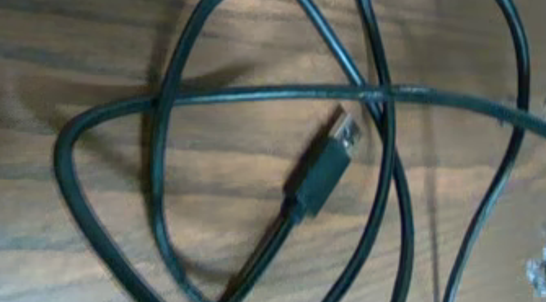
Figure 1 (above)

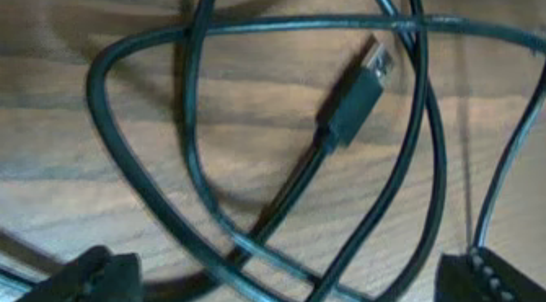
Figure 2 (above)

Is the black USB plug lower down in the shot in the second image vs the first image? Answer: no
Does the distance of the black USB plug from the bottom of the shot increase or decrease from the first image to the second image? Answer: increase
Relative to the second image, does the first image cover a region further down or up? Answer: up
